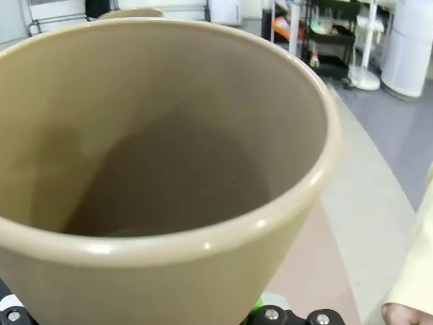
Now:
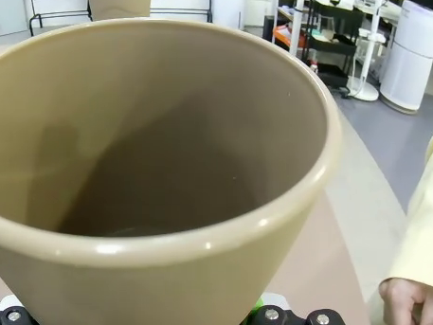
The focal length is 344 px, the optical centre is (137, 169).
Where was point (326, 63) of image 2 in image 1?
[326, 53]
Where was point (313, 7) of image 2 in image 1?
out of view
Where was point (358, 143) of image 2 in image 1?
[362, 134]
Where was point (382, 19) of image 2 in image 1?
[379, 7]
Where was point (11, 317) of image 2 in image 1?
on the gripper
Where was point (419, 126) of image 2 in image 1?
[421, 113]
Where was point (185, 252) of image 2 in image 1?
on the gripper
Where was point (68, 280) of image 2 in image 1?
on the gripper
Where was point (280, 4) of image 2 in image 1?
out of view
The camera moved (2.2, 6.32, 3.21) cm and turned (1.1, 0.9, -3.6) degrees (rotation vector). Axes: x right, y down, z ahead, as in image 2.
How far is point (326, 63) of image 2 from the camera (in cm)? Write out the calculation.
Same point in image 1: (326, 53)
Lens distortion: too large to triangulate
Depth ≈ 230.5 cm
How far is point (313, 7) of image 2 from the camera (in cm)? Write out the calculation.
Same point in image 1: out of view, so can't triangulate
Depth ≈ 205.1 cm
